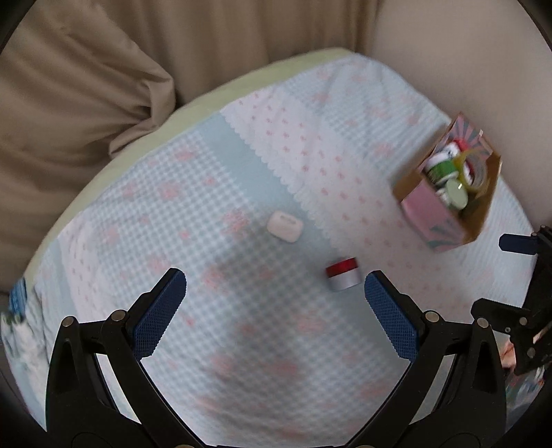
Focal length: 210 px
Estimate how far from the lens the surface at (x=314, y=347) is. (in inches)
10.9 in from the camera.
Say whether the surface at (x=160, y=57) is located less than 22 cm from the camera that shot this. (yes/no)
no
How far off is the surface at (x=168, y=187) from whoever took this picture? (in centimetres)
Close to 39.9 cm.
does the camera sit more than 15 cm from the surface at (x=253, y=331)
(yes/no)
yes
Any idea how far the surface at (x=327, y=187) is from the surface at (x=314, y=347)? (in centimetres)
I get 27.2 cm.
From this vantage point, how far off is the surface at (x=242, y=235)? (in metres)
The surface at (x=242, y=235) sits about 0.353 m away.
